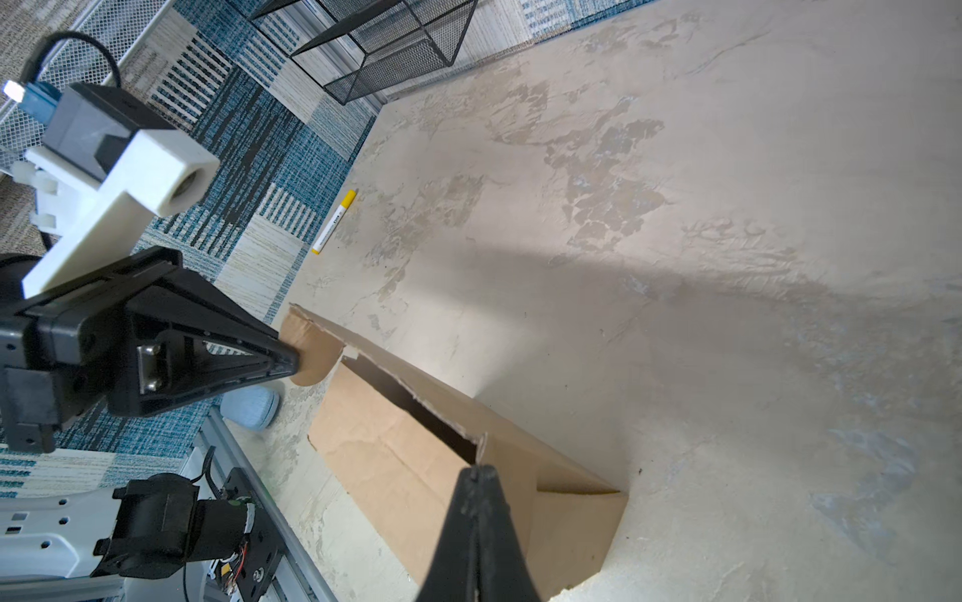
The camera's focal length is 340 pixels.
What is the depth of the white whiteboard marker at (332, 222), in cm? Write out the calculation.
Actual span ≈ 14.2 cm
Edges: (314, 252), (353, 190)
Span in the image = √((353 - 314)² + (252 - 190)²) = 73 px
Distance from the camera = focal length · actual span / span in the image = 340 · 14.2 / 73 = 66.1 cm
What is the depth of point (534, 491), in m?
0.138
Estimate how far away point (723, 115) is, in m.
0.307
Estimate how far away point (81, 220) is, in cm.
15.1
